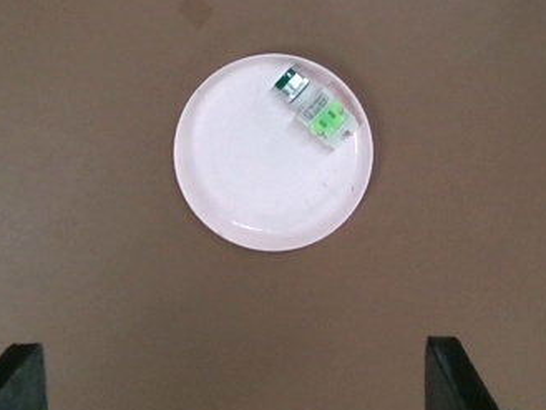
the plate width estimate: 19cm
